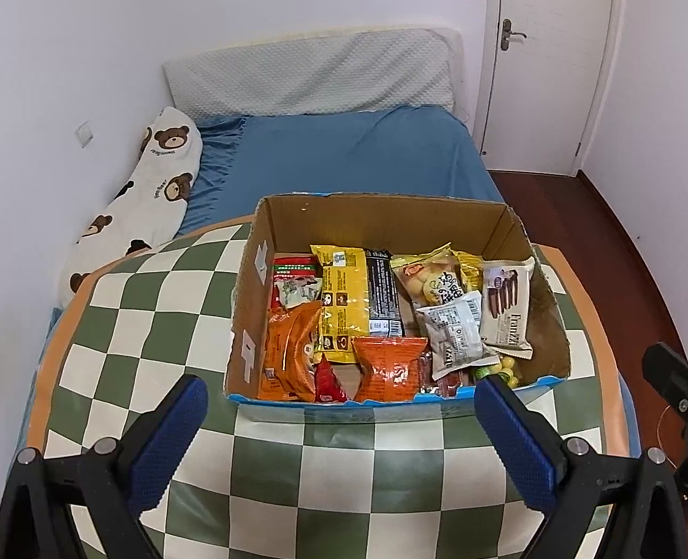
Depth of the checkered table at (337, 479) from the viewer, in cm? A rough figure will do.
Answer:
31 cm
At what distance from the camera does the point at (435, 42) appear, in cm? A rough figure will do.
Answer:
135 cm
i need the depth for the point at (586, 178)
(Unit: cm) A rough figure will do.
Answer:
192 cm
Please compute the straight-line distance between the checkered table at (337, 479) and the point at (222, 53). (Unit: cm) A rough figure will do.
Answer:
191 cm
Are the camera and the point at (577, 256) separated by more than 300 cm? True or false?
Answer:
false
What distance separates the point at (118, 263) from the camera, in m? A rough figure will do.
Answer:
0.49 m
